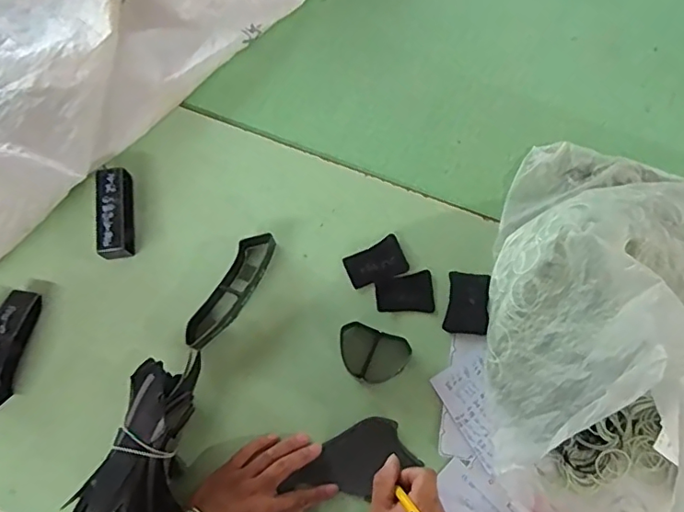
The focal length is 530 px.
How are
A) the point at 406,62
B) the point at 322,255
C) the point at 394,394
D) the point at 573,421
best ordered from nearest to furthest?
the point at 573,421, the point at 394,394, the point at 322,255, the point at 406,62

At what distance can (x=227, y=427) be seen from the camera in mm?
635

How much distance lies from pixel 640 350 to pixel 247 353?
43.6cm

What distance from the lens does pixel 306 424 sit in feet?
2.066

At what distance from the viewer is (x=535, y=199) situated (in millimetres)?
687

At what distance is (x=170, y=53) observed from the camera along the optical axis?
756 mm

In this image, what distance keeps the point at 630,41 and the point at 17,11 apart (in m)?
0.865

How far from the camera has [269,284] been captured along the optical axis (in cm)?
68.1

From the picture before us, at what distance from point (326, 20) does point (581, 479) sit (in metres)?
0.709

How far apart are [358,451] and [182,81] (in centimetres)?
53.5

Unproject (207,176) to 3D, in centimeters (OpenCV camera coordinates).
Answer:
(-17.4, -10.4, 73.4)

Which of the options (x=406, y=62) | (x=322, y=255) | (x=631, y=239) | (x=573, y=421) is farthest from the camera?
(x=406, y=62)

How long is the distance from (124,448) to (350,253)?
1.078ft

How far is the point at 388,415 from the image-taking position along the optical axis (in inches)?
24.19

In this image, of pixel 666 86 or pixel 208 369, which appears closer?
pixel 208 369

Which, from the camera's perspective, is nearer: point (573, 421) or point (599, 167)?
point (573, 421)

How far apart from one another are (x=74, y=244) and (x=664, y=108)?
0.810 m

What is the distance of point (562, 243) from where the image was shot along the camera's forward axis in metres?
0.563

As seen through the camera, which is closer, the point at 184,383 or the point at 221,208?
the point at 184,383

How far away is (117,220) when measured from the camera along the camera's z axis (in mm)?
691

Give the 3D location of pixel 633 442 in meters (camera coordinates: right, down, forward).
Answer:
(0.338, 0.217, 0.578)

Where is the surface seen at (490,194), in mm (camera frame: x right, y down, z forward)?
(202, -84, 707)

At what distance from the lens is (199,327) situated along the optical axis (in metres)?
0.665
